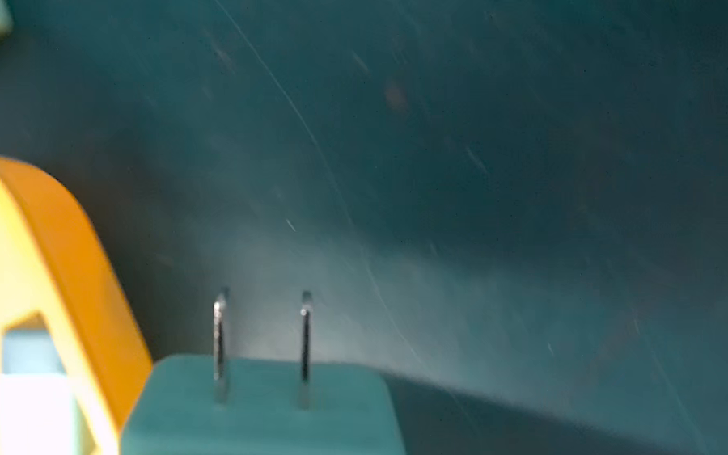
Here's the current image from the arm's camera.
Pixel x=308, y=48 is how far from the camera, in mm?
194
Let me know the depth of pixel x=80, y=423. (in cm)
15.7
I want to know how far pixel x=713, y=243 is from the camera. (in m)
0.206
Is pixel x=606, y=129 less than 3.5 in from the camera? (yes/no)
no
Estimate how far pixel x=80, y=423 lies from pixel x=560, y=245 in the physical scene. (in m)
0.166
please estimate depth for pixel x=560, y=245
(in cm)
20.3
